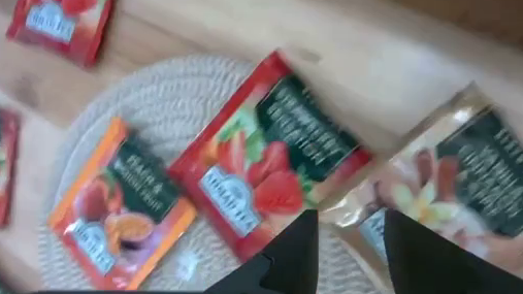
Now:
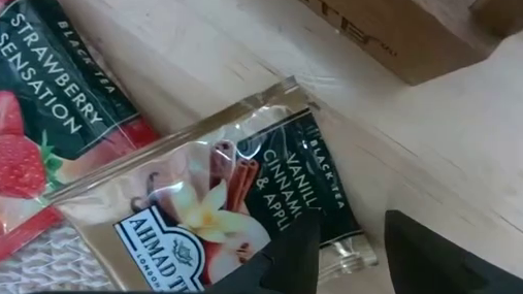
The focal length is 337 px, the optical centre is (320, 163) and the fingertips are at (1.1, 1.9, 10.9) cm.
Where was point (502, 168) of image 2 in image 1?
out of view
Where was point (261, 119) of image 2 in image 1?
[452, 122]
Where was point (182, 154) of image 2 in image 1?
[395, 163]
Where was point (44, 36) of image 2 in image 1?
[297, 100]
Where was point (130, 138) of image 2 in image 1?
[358, 161]
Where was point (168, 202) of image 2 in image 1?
[393, 202]
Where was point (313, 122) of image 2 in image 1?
[496, 114]
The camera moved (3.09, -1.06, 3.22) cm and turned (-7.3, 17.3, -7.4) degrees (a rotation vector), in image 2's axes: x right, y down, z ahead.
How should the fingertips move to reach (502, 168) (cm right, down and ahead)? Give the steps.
Same point in image 1: out of view, so can't triangulate
Depth by eye: about 10.8 cm
Right of the camera = (x - centre x) * depth / focal length = (502 - 320) * 10.8 / 337 = 5.8 cm
Down from the camera = (y - centre y) * depth / focal length = (168 - 163) * 10.8 / 337 = 0.2 cm
From the fingertips = (right, down, depth) - fingertips = (5.8, 0.2, 10.8) - (1.1, 1.9, 10.9) = (4.7, -1.7, -0.1) cm
Between the fingers? maybe
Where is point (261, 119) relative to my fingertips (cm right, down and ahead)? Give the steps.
Same point in image 1: (452, 122)
Lens distortion: small
With the camera's turn undone = (452, 122) rotated by (7.3, -17.3, 7.4) degrees = (352, 92)
Parallax in x = 352 - 261 = 91 px
Pixels from centre = 352 - 320 = 32 px
Depth = (focal length * move right - pixels from centre * move ahead) / parallax = (337 * 3.09 - 32 * 3.22) / 91 = (1041.33 - 103.04) / 91 = 938.29 / 91 = 10.3 cm
Right of the camera = (x - centre x) * depth / focal length = (261 - 320) * 10.3 / 337 = -1.8 cm
Down from the camera = (y - centre y) * depth / focal length = (119 - 163) * 10.3 / 337 = -1.3 cm
From the fingertips = (right, down, depth) - fingertips = (-1.8, -1.3, 10.3) - (1.1, 1.9, 10.9) = (-2.9, -3.2, -0.6) cm
Between the fingers? no
